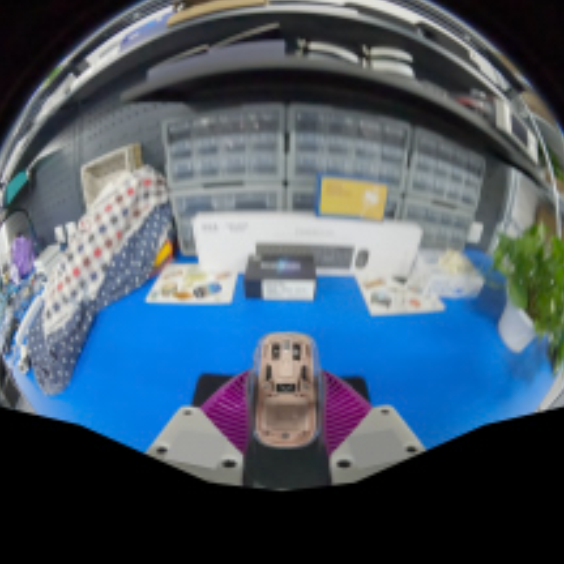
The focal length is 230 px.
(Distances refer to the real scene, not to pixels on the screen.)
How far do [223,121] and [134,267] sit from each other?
393 mm

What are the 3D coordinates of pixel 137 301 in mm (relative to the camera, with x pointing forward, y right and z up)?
(464, -345, -46)

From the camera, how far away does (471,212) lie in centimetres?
48.1

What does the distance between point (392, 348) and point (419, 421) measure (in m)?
0.152

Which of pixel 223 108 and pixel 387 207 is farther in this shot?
pixel 387 207

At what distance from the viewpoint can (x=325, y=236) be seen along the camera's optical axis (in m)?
0.490

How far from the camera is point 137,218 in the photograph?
50.4 cm

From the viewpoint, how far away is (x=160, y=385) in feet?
1.000

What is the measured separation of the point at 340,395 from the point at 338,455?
51 mm

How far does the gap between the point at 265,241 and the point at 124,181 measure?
42.6 cm

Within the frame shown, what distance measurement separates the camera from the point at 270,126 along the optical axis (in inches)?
15.90

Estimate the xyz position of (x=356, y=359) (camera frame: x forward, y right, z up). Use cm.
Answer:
(35.7, 12.6, -13.0)

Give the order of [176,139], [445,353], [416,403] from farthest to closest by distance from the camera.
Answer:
[176,139]
[445,353]
[416,403]

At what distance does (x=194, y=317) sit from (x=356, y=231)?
1.276 feet

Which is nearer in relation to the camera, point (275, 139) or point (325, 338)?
point (325, 338)

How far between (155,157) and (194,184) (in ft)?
0.900

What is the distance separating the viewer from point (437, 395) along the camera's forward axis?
0.911 ft

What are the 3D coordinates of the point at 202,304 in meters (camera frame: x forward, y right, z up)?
(0.465, -0.169, -0.047)

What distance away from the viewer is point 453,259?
45.7 centimetres

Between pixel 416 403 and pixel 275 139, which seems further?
pixel 275 139

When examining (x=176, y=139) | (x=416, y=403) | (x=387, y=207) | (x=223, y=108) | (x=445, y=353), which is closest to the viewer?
(x=416, y=403)

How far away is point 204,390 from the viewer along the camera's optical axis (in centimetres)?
30.5

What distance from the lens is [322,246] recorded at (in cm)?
50.6
